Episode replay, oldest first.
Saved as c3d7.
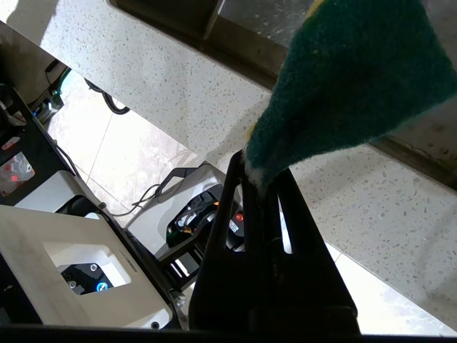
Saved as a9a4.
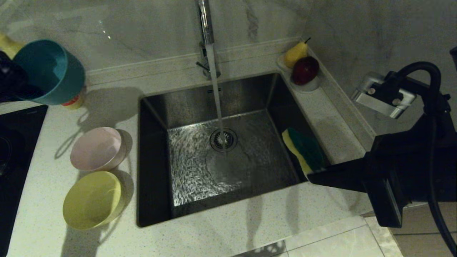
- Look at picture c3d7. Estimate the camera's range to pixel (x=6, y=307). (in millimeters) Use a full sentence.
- Pixel (x=6, y=307) lies at roughly 200 millimeters from the camera.
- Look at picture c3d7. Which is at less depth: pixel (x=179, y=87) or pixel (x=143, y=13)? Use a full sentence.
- Out of pixel (x=179, y=87) and pixel (x=143, y=13), closest to the camera is pixel (x=179, y=87).
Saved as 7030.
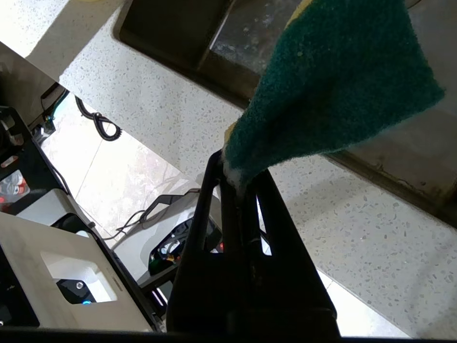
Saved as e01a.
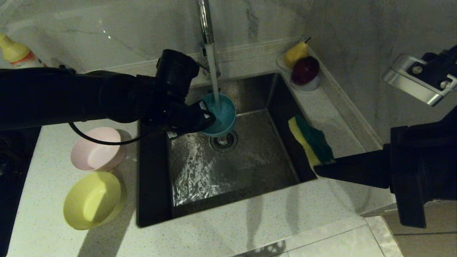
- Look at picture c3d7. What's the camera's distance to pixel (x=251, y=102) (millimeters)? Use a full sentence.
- Looking through the camera, pixel (x=251, y=102) is about 317 millimeters away.
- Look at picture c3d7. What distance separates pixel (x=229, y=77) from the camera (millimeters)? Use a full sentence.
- The z-distance from the camera to pixel (x=229, y=77) is 325 millimeters.
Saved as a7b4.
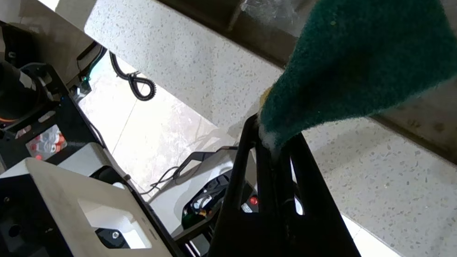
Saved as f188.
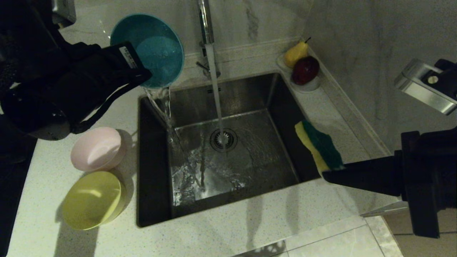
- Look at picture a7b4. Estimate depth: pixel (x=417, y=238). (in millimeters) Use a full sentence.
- From the lens, pixel (x=417, y=238) is about 276 millimeters away.
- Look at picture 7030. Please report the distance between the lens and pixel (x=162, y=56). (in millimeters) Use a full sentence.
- Pixel (x=162, y=56) has a depth from the camera of 513 millimeters.
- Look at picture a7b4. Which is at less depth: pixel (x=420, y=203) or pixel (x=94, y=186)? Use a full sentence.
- Looking at pixel (x=420, y=203) and pixel (x=94, y=186), the camera sits closer to pixel (x=420, y=203).
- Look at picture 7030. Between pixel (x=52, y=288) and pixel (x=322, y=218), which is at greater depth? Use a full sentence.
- Measured from the camera, the farther of pixel (x=52, y=288) and pixel (x=322, y=218) is pixel (x=322, y=218).
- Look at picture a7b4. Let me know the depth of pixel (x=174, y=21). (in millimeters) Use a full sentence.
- The distance from the camera to pixel (x=174, y=21) is 416 millimeters.
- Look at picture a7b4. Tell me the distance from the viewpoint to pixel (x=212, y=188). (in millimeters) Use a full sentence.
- From where the picture was taken, pixel (x=212, y=188) is about 1142 millimeters away.
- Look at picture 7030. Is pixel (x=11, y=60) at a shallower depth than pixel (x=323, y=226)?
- No.
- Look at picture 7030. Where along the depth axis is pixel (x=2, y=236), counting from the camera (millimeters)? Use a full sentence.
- Relative to the camera, pixel (x=2, y=236) sits at a depth of 241 millimeters.
